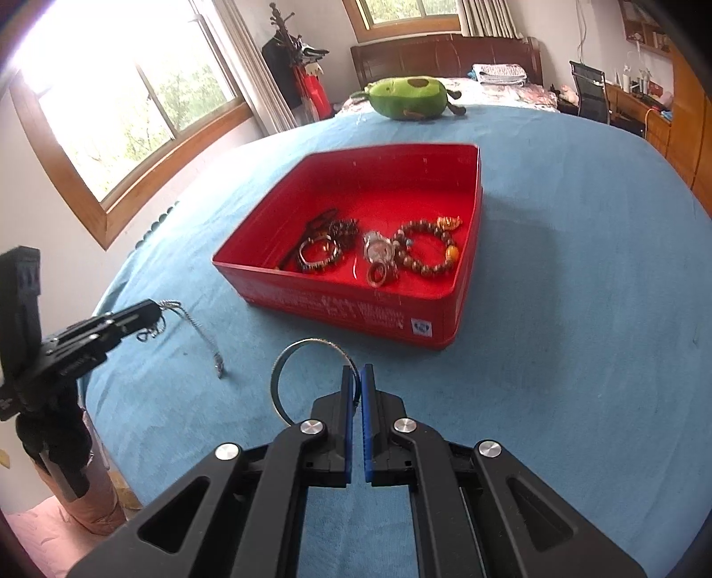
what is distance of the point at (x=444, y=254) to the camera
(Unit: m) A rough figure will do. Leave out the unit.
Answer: 0.26
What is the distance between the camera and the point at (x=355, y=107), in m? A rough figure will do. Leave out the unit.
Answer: 1.81
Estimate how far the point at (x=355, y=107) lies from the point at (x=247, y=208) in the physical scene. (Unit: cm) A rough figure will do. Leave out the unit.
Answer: 197
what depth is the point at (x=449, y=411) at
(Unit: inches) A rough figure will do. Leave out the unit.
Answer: 7
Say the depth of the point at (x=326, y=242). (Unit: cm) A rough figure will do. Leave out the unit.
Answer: 32
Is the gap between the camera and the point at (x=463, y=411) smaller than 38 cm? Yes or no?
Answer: yes
